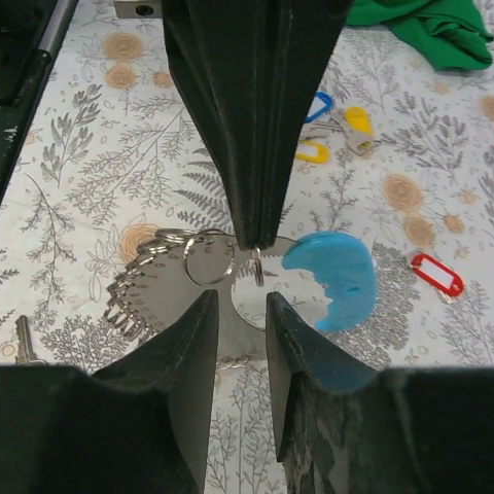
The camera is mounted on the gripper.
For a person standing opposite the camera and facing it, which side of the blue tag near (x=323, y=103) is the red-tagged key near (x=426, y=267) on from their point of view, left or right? left
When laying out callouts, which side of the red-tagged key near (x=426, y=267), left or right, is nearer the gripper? left
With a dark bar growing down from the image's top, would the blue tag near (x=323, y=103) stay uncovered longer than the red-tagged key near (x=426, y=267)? no
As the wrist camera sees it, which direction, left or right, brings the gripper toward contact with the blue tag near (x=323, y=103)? right
